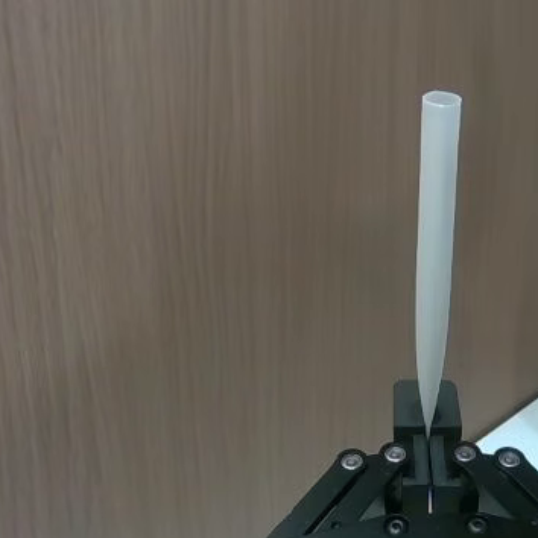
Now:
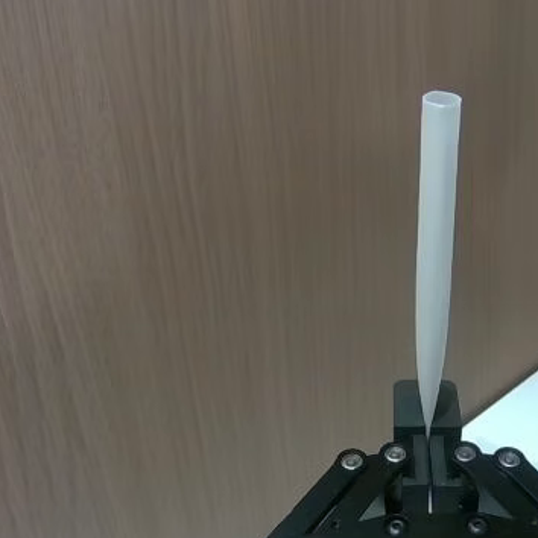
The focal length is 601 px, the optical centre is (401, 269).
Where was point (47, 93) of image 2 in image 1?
[100, 179]
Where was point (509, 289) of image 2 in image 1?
[481, 345]
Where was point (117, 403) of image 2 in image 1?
[132, 440]
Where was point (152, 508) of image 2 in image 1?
[153, 536]
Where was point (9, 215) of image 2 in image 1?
[61, 278]
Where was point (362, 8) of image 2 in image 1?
[361, 103]
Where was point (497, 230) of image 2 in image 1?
[471, 291]
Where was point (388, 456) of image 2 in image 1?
on the gripper
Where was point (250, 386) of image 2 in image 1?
[245, 428]
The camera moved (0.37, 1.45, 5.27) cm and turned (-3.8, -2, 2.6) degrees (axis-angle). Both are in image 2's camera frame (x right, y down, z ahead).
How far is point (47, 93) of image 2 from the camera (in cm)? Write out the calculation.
In image 1: (100, 179)
Lens distortion: small
With the camera's turn undone = (100, 179) rotated by (3.8, 2, -2.6) degrees = (118, 153)
Shift in x = 118 − 47 = 71 px
Pixels from centre = 118 − 401 = -283 px
Depth = (focal length × move right − pixels from centre × move ahead) ÷ shift = (601 × 0.37 − (-283) × 5.27) ÷ 71 = (222.37 − (-1491.41)) ÷ 71 = 1713.78 ÷ 71 = 24.1 cm
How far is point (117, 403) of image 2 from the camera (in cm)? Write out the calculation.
In image 1: (132, 440)
Lens distortion: small
With the camera's turn undone = (132, 440) rotated by (3.8, 2, -2.6) degrees = (168, 407)
Shift in x = 168 − 117 = 51 px
Pixels from centre = 168 − 401 = -233 px
Depth = (focal length × move right − pixels from centre × move ahead) ÷ shift = (601 × 0.37 − (-233) × 5.27) ÷ 51 = (222.37 − (-1227.91)) ÷ 51 = 1450.28 ÷ 51 = 28.4 cm
